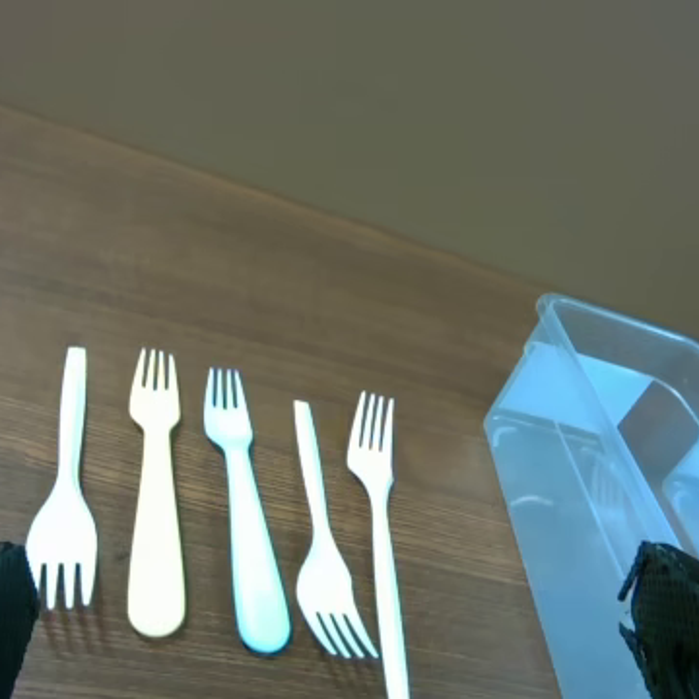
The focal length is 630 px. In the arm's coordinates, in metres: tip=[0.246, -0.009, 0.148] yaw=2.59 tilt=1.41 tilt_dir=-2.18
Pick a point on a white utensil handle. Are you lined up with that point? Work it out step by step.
White utensil handle: at (156, 564)
Spot straight below the gripper: below the picture
Gap right in the picture ≈ -0.021 m
Gap up in the picture ≈ 0.102 m
Picture right, in the arm's axes = (cos(yaw), sin(yaw)) = (cos(2.59), sin(2.59)) = (-0.852, 0.524)
Picture up, in the arm's axes = (-sin(yaw), cos(yaw)) = (-0.524, -0.852)
Move = gap right * picture right + gap up * picture up = -0.021 * (-0.852, 0.524) + 0.102 * (-0.524, -0.852) = (-0.036, -0.098) m
Target = tip + move = (0.246, -0.009) + (-0.036, -0.098) = (0.210, -0.107) m
Distance to move = sqrt((-0.036)^2 + (-0.098)^2) = 0.104 m
Lined up (within 0.02 m)? 0.104 >= 0.02, so no
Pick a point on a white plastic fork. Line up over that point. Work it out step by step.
White plastic fork: at (61, 542)
Spot straight below the gripper: below the picture
Gap right in the picture ≈ -0.059 m
Gap up in the picture ≈ 0.102 m
Picture right, in the arm's axes = (cos(yaw), sin(yaw)) = (cos(2.59), sin(2.59)) = (-0.852, 0.524)
Picture up, in the arm's axes = (-sin(yaw), cos(yaw)) = (-0.524, -0.852)
Move = gap right * picture right + gap up * picture up = -0.059 * (-0.852, 0.524) + 0.102 * (-0.524, -0.852) = (-0.003, -0.118) m
Target = tip + move = (0.246, -0.009) + (-0.003, -0.118) = (0.243, -0.127) m
Distance to move = sqrt((-0.003)^2 + (-0.118)^2) = 0.118 m
Lined up before the move (within 0.02 m)? 0.118 >= 0.02, so no
